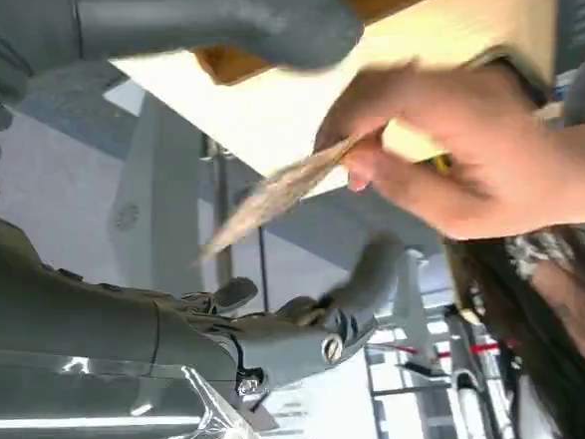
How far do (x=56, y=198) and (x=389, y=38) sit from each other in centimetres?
212.3

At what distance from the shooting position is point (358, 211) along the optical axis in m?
2.846

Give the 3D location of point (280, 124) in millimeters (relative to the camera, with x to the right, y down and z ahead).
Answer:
(-15, -116, 522)

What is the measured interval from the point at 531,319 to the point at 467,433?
122.8 cm

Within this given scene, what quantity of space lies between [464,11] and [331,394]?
4.864m

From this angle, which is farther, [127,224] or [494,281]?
[127,224]

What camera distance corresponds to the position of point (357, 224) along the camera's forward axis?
10.067ft

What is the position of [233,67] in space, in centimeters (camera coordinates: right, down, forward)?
(-3.3, -8.4, 23.7)

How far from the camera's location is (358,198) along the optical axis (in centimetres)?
269.4

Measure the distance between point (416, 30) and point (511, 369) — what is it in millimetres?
1617

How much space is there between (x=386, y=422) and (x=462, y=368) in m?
3.698

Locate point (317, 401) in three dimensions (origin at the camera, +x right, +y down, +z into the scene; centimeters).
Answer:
(26.9, 197.7, 469.4)

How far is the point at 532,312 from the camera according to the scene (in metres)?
0.660

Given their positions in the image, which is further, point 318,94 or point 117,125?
point 117,125

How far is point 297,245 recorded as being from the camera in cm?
324.1

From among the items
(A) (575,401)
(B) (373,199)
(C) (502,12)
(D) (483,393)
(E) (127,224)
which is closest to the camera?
(C) (502,12)

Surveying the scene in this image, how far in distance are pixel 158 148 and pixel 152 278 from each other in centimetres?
41.3

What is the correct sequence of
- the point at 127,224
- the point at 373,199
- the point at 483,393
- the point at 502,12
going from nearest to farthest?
the point at 502,12
the point at 127,224
the point at 483,393
the point at 373,199

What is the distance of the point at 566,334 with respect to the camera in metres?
0.628

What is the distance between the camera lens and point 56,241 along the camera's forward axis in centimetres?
254.6

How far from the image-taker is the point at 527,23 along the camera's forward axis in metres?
0.436

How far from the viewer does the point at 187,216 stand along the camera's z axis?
1.324 metres

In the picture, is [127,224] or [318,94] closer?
[318,94]
